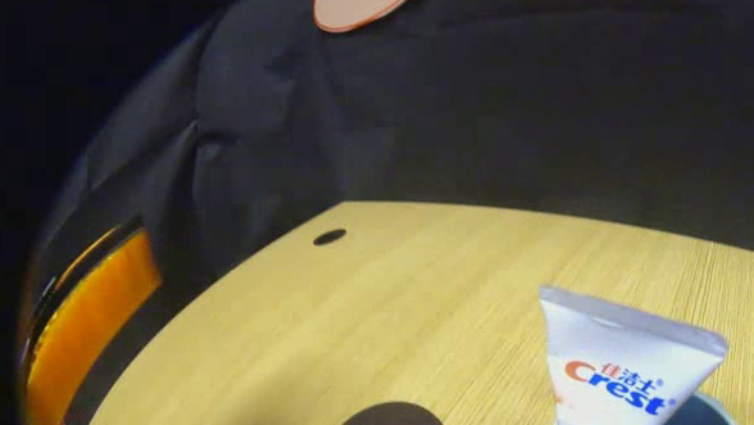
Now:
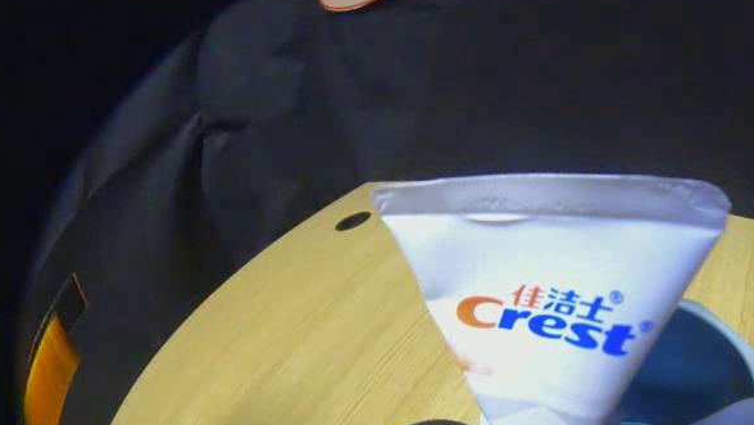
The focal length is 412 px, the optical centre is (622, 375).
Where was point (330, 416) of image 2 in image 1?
[303, 405]
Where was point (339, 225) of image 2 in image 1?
[316, 240]
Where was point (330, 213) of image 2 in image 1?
[309, 229]
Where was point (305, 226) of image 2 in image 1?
[287, 239]
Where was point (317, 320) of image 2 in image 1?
[291, 321]
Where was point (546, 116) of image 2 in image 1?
[509, 140]
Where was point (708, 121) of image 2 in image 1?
[654, 147]
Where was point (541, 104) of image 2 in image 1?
[505, 129]
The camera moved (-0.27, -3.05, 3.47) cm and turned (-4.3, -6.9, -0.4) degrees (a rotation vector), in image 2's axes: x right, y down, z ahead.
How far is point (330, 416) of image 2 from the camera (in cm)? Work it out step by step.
Match in image 1: (303, 405)
Lens distortion: too large to triangulate
Depth by eye ≈ 26.0 cm
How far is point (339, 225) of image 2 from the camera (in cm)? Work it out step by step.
Match in image 1: (316, 240)
Lens distortion: too large to triangulate
Depth by eye ≈ 46.2 cm
